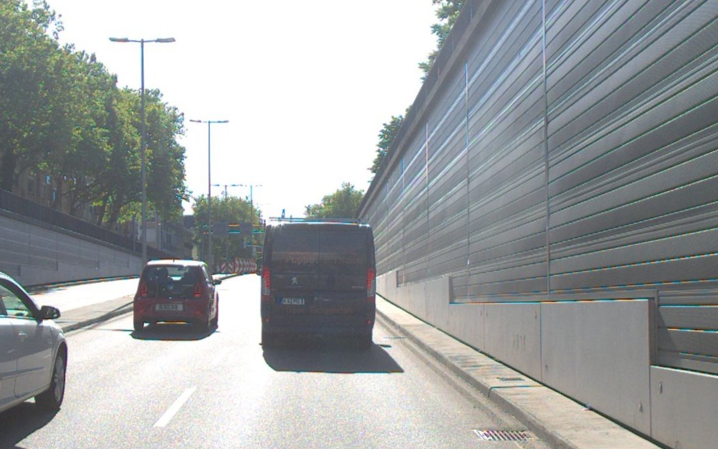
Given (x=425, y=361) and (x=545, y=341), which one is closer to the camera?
(x=545, y=341)

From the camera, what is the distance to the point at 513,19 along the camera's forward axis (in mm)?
14713

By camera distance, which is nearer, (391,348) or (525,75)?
(525,75)

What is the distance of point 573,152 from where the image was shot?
37.4 feet

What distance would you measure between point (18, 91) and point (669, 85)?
56.2 m

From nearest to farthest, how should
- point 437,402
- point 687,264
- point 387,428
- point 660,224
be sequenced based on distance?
point 687,264
point 660,224
point 387,428
point 437,402

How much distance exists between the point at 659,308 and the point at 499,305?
6.76 m

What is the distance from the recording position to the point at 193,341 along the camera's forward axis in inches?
801

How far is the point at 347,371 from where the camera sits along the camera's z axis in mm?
15414

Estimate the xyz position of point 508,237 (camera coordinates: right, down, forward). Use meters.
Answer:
(2.11, 0.17, 15.12)

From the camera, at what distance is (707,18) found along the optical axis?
7.62 metres

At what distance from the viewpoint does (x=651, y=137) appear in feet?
28.9

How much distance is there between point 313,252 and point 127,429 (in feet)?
28.5

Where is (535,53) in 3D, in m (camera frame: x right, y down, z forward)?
(2.18, -2.00, 13.30)

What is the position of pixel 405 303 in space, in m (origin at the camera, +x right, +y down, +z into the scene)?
(1.32, 2.14, 30.07)

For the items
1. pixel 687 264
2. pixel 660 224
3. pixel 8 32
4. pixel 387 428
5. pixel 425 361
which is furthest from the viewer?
pixel 8 32

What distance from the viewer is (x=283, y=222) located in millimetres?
20546

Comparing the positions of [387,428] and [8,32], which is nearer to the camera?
[387,428]

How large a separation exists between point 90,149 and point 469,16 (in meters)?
62.8

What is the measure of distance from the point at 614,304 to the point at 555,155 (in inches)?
118

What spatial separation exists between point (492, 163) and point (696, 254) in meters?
8.59

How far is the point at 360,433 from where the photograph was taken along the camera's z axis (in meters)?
9.70

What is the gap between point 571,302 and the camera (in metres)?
11.2
